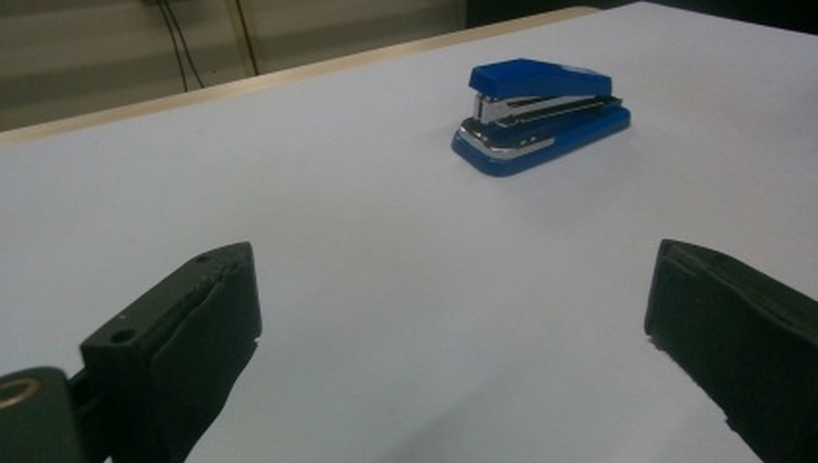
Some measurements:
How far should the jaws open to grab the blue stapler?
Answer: 6.6 cm.
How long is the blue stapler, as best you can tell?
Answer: 11.3 cm.
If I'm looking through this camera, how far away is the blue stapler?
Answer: 28.0 cm.
